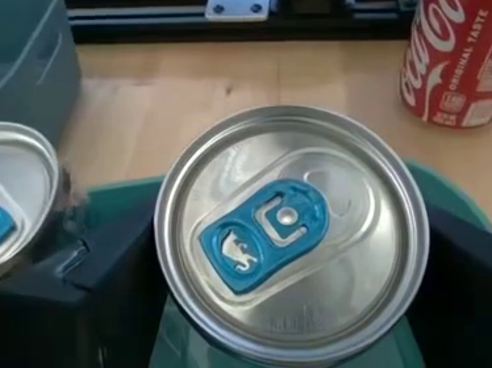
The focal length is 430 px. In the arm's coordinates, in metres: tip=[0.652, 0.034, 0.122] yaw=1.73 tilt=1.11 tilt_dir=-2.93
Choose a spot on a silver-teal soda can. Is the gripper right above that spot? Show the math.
Silver-teal soda can: pixel (288, 229)
Where the gripper would land: (265, 210)
Gap right in the image ≈ 0.004 m
Gap up in the image ≈ -0.019 m
Image right, in the arm's axes = (cos(yaw), sin(yaw)) = (cos(1.73), sin(1.73)) = (-0.159, 0.987)
Image up, in the arm's axes = (-sin(yaw), cos(yaw)) = (-0.987, -0.159)
Move = gap right × image right + gap up × image up = 0.004 × (-0.159, 0.987) + (-0.019) × (-0.987, -0.159) = (0.018, 0.007) m
Target = tip + move = (0.652, 0.034) + (0.018, 0.007) = (0.670, 0.041) m
Distance to move = √(0.018² + 0.007²) = 0.019 m
Lined up (within 0.02 m)? 0.019 < 0.02, so yes
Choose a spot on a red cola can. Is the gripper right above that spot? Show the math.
Red cola can: pixel (486, 5)
Where the gripper would land: (265, 210)
Gap right in the image ≈ 0.111 m
Gap up in the image ≈ 0.122 m
Image right, in the arm's axes = (cos(yaw), sin(yaw)) = (cos(1.73), sin(1.73)) = (-0.159, 0.987)
Image up, in the arm's axes = (-sin(yaw), cos(yaw)) = (-0.987, -0.159)
Move = gap right × image right + gap up × image up = 0.111 × (-0.159, 0.987) + 0.122 × (-0.987, -0.159) = (-0.138, 0.090) m
Target = tip + move = (0.652, 0.034) + (-0.138, 0.090) = (0.514, 0.124) m
Distance to move = √((-0.138)² + 0.090²) = 0.165 m
Lined up (within 0.02 m)? 0.165 ≥ 0.02, so no
